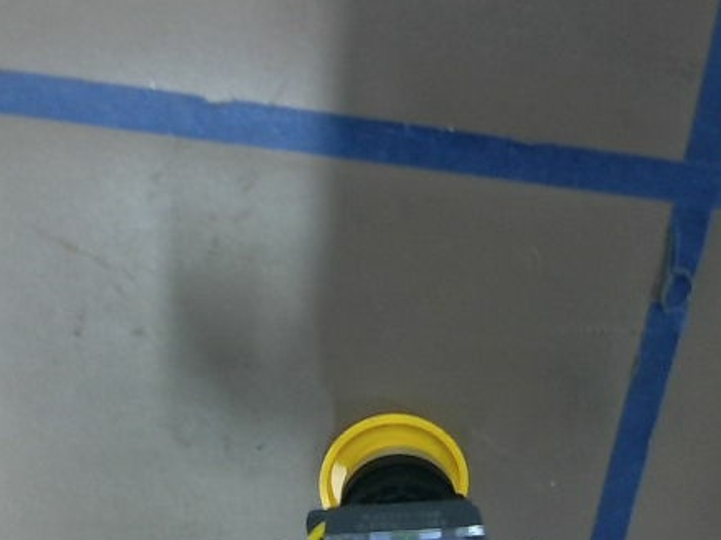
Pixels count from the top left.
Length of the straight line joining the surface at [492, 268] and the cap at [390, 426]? 4.8 centimeters
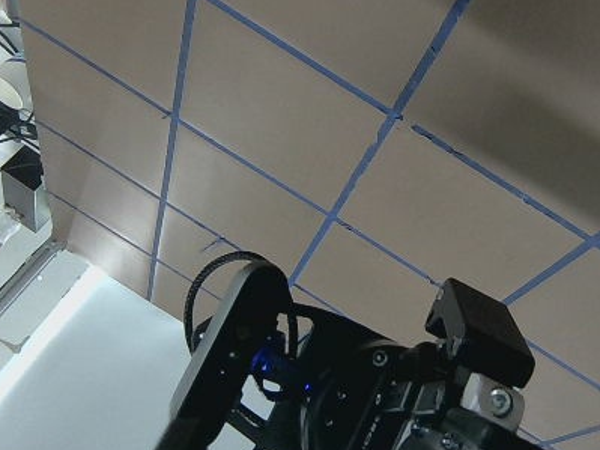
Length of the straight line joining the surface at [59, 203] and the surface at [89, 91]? 44.7 centimeters
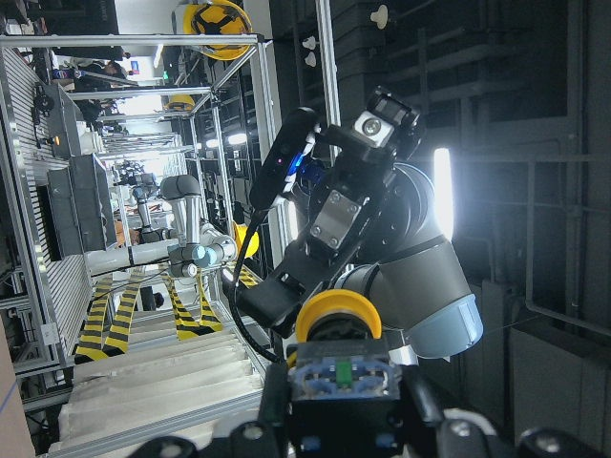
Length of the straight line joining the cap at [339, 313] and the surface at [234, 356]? 306.1 centimeters
